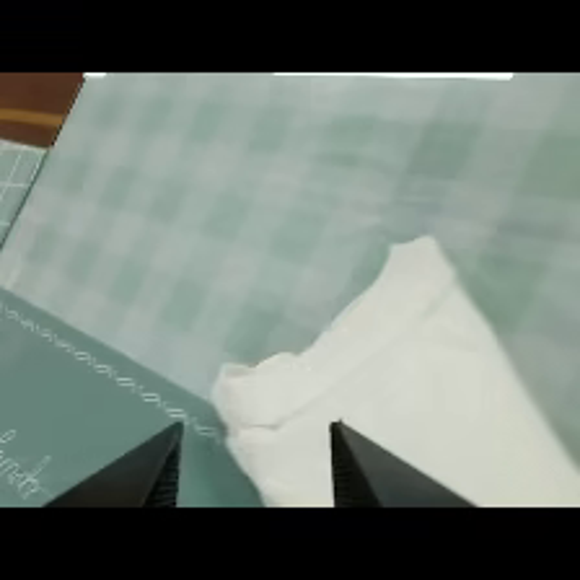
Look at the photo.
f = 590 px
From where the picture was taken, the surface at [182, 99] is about 22.2 in away.
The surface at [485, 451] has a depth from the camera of 12.3 in.
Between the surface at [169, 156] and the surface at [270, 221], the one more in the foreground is the surface at [270, 221].
